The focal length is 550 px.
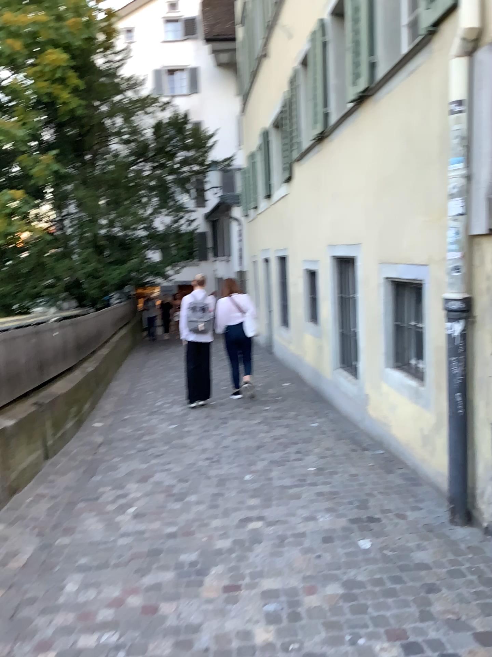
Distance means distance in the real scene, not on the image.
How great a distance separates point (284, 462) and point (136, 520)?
1.47 meters

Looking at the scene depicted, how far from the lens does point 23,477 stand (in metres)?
4.43

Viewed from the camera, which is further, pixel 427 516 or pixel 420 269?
pixel 420 269

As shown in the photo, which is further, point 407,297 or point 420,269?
point 407,297

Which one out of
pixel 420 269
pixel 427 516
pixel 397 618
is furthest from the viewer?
pixel 420 269

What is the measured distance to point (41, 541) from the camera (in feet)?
11.3

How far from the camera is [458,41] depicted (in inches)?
116

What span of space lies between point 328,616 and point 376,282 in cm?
296

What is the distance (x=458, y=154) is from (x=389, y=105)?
1443 millimetres

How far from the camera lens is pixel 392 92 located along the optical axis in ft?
13.9

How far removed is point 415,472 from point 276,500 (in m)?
1.12

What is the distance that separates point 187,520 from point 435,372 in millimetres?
1939

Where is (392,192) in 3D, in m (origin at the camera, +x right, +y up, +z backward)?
(1.17, 1.02, -4.34)

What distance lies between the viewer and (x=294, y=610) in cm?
252

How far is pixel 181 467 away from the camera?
4730mm

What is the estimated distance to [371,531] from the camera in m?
3.25

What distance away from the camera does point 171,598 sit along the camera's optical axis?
2725mm

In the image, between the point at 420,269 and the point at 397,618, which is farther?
the point at 420,269

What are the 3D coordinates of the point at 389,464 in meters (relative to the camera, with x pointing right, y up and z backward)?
(1.16, -1.15, -4.38)

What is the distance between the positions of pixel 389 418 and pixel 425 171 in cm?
211

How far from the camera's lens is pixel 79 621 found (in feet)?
8.49

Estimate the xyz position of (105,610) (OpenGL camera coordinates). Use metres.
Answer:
(-0.68, -1.41, -2.66)

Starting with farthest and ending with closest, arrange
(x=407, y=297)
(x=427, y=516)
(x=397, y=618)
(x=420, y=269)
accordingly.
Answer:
1. (x=407, y=297)
2. (x=420, y=269)
3. (x=427, y=516)
4. (x=397, y=618)
